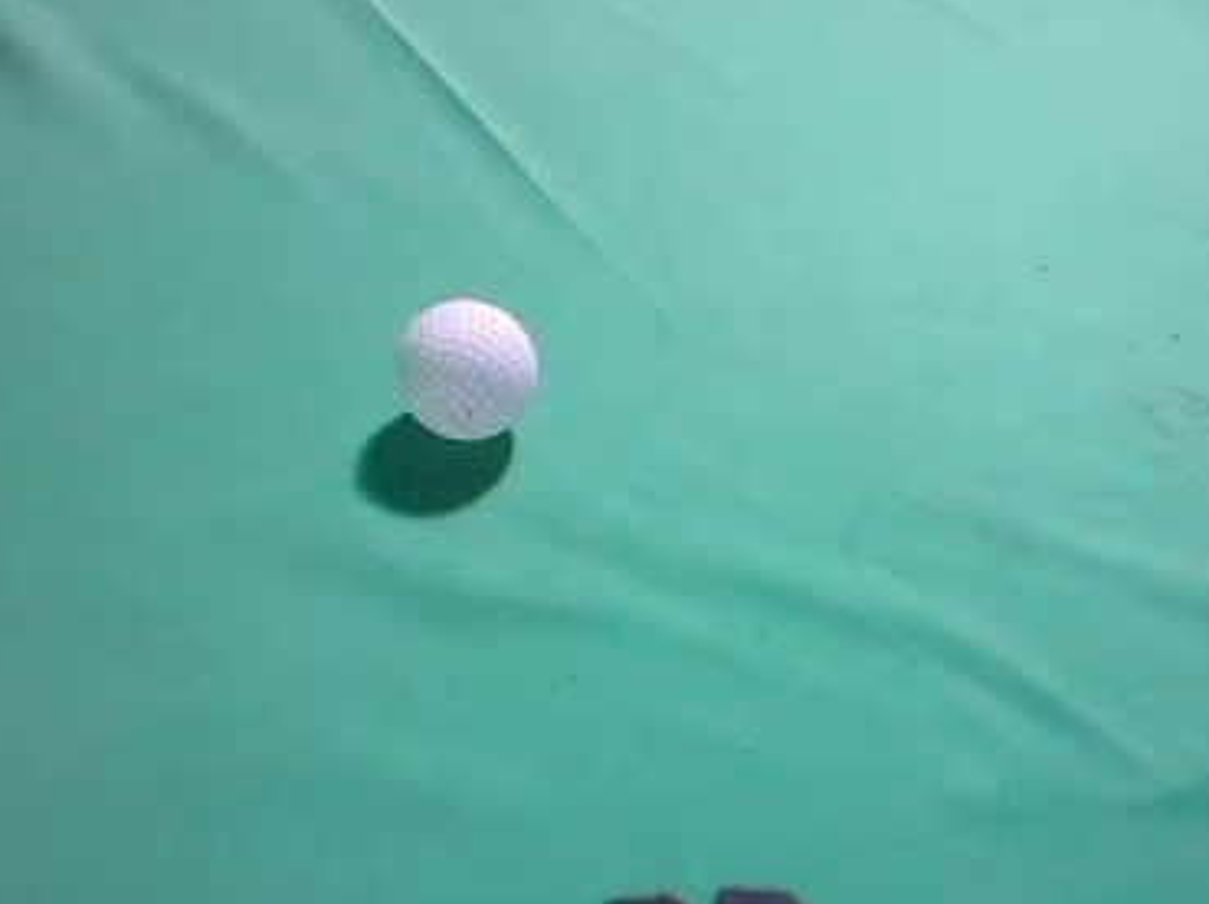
What's the ball at pixel (466, 355)'s width? Report lengths in centimetres. 3.7
